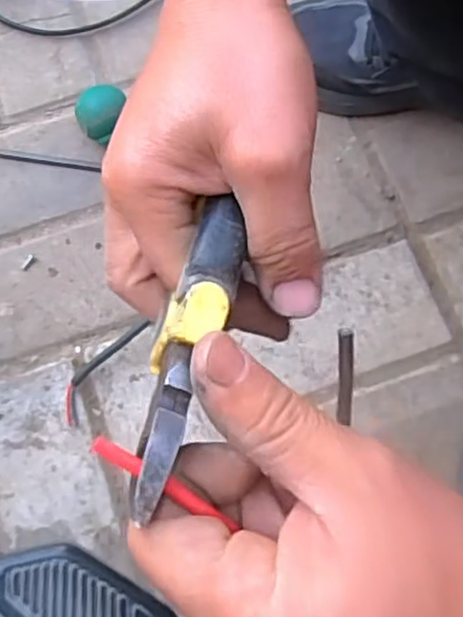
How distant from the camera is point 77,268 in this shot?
0.544 meters

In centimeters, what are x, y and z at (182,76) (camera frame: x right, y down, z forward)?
(-1.5, -7.5, 20.7)

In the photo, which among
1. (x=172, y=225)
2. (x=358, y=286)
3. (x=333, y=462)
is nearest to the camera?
(x=333, y=462)

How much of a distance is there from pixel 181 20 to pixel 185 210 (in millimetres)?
65

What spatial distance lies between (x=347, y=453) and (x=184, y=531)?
0.159ft

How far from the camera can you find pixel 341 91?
564 mm

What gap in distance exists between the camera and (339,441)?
0.203 meters

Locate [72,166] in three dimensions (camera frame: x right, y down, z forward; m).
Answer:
(-0.135, -0.120, 0.544)

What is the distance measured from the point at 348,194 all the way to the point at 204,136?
0.400 m

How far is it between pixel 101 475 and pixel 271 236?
374 millimetres

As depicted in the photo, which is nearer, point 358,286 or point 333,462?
point 333,462

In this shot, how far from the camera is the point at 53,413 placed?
535 mm

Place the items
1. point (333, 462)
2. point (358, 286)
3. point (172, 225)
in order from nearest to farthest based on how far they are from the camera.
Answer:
point (333, 462) < point (172, 225) < point (358, 286)

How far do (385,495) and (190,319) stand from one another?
6.7 cm

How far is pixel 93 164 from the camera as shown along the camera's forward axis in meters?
0.547

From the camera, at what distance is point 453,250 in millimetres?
604

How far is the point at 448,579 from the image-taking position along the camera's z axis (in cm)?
19.6

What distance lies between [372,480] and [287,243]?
0.226 feet

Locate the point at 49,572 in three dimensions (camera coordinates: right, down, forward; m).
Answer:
(-0.098, 0.134, 0.374)

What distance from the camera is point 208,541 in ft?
0.640

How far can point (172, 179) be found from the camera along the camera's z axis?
213mm
